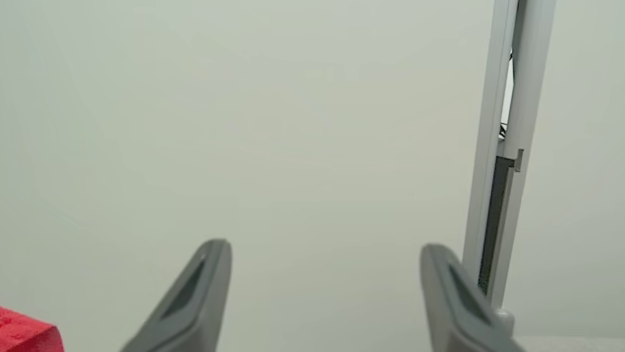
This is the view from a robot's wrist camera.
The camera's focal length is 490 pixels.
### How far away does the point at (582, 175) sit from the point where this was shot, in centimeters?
Approx. 68.2 centimeters

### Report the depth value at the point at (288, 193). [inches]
Approx. 28.5 inches

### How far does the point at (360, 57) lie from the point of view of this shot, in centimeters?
Approx. 67.4 centimeters

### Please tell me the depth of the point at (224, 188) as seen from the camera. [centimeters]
Approx. 72.9 centimeters

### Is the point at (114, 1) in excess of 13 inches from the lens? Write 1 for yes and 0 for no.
1

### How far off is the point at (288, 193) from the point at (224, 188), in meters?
Approx. 0.096 meters

